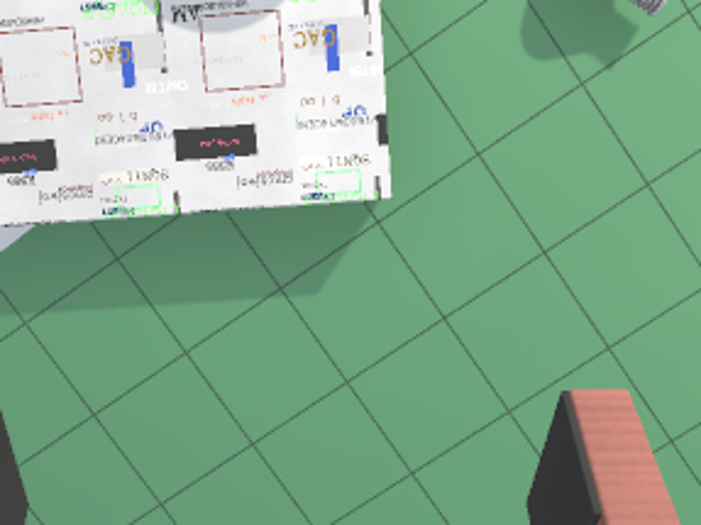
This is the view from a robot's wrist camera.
<question>How much distance separates the camera from the box at (81, 89)? A rough figure will do.</question>
<answer>Approximately 16 inches</answer>
<question>Where along the depth axis is pixel (624, 482), counting from the camera? A rough figure will do.</question>
<answer>Approximately 4 inches</answer>
<question>Distance of pixel (467, 196) from the lens? A rough figure will do.</question>
<answer>Approximately 18 inches</answer>
<question>how far away is pixel (135, 130) from the camera in this shot
A rough figure will do.</question>
<answer>Approximately 16 inches</answer>
<question>More than 10 inches between the camera and pixel (494, 201)?</question>
<answer>Yes</answer>
<question>Not the pixel distance, the real one: how far is the box at (81, 89) from pixel (467, 196)? A rough figure will do.</question>
<answer>Approximately 7 inches</answer>
<question>Measure pixel (624, 120) to pixel (135, 130), straight line. A rough figure will do.</question>
<answer>Approximately 9 inches</answer>
<question>How far into the scene is pixel (624, 120), counting from the camera? A rough figure will do.</question>
<answer>Approximately 18 inches</answer>
